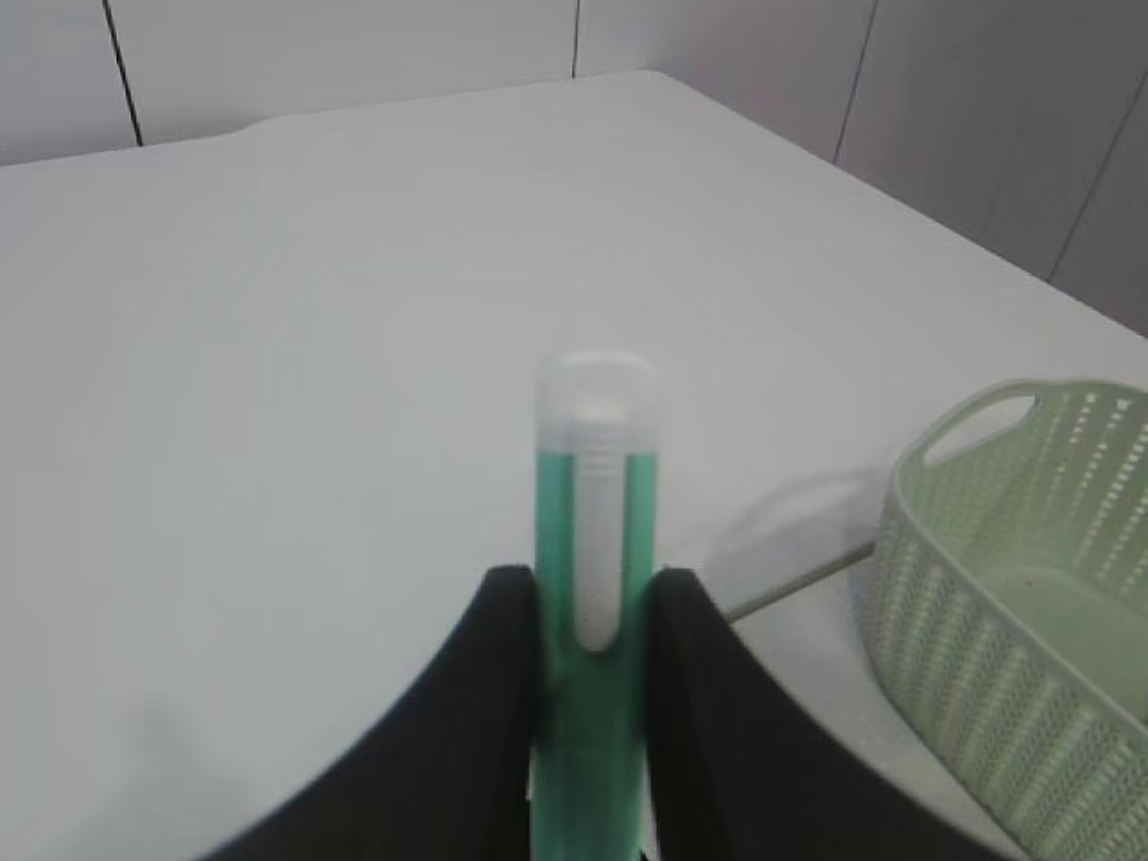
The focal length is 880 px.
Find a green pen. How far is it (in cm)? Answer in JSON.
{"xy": [587, 664], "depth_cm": 11.0}
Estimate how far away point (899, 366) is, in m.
0.523
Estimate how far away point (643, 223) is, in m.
0.649
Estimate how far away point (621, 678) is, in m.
0.111
